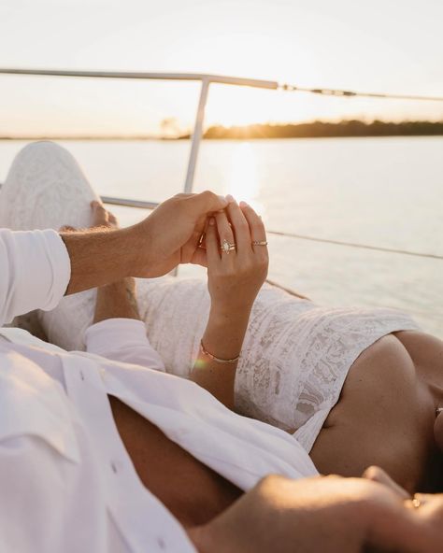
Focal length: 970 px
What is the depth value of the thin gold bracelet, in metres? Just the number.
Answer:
1.5
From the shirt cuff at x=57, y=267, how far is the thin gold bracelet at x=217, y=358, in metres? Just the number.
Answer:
0.3
